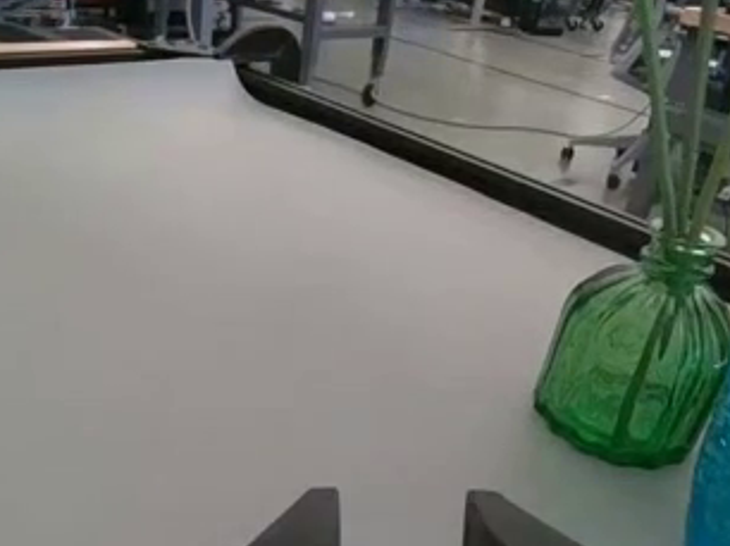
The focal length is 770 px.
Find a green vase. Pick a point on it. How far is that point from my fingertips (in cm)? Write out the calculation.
Where the fingertips would meet: pixel (409, 513), depth ≈ 10.9 cm
Green vase: pixel (647, 339), depth ≈ 26.4 cm
Ahead = object depth - fingertip depth = 26.4 - 10.9 = 15.5 cm
Right of the fingertips ≈ 9.7 cm
Down from the fingertips ≈ -3.3 cm
Straight-line distance = sqrt(ahead^2 + right^2 + down^2) = sqrt(15.5^2 + 9.7^2 + (-3.3)^2) = 18.6 cm
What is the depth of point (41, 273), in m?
0.336
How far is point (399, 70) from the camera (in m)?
4.540
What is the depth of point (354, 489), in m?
0.249
